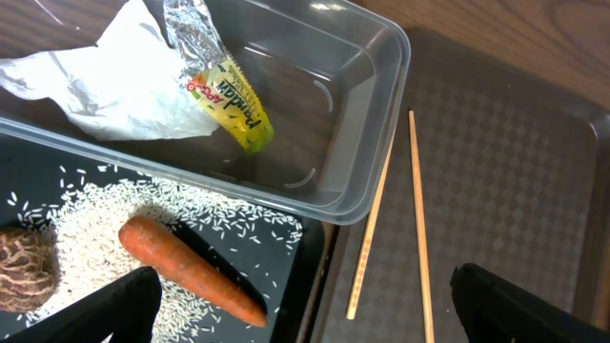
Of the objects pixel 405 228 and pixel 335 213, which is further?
pixel 405 228

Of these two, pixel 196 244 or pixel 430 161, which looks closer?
pixel 196 244

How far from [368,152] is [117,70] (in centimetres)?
19.7

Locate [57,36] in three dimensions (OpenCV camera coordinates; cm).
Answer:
(-19.5, -10.6, 23.9)

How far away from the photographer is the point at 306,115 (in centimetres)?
28.1

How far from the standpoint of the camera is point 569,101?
34.1 centimetres

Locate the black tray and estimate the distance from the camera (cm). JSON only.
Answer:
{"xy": [285, 276], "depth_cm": 26.8}

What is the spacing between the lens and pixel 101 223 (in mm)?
236

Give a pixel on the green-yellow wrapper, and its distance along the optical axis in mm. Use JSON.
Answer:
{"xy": [224, 90], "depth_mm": 233}

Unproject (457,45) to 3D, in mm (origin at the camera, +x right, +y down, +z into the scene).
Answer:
(153, -129, 312)

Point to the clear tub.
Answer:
(371, 143)

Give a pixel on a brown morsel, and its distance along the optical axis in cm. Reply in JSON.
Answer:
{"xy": [23, 272], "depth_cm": 20.5}

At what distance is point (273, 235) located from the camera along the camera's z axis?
0.267m

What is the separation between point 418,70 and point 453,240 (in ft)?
0.568

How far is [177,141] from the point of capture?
25.2cm

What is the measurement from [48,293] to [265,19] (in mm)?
248

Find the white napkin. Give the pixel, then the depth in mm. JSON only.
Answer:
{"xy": [105, 77], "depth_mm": 231}

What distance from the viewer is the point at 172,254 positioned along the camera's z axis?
22.4 cm

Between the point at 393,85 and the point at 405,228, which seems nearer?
the point at 393,85

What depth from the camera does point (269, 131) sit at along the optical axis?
229 mm

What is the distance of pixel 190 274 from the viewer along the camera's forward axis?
0.746ft

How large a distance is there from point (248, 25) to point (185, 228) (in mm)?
169

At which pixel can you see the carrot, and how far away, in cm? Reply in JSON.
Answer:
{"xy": [191, 285], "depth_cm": 23.0}
